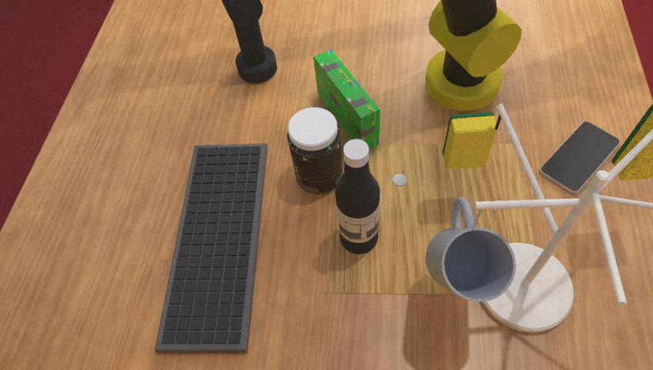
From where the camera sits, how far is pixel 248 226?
797 mm

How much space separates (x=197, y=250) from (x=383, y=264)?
28.7 cm

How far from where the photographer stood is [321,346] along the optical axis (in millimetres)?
706

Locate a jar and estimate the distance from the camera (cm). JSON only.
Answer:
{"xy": [315, 149], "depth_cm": 73.3}

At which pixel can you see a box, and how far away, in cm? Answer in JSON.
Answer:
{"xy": [346, 99], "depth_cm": 82.1}

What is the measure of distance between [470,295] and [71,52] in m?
2.31

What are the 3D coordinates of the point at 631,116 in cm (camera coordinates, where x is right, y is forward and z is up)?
(53.2, 88.1, 11.9)

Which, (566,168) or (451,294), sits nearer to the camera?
(451,294)

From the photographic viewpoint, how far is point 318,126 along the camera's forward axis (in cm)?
74.1

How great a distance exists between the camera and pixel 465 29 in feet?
2.56

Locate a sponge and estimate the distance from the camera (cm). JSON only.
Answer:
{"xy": [469, 140], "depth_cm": 66.2}

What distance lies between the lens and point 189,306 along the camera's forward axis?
0.73 metres

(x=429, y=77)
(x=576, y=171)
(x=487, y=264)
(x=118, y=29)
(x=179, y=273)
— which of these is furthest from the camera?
(x=118, y=29)

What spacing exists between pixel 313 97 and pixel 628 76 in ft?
1.91

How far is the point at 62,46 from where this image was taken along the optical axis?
7.711ft

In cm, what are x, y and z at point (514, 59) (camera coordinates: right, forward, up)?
(36.1, 97.2, 24.1)

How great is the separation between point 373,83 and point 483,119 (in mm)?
347

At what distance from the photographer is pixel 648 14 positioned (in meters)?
2.20

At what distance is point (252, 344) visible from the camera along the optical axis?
0.71m

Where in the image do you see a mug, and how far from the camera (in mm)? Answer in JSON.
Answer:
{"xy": [470, 258], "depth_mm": 655}

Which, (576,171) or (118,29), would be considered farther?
(118,29)
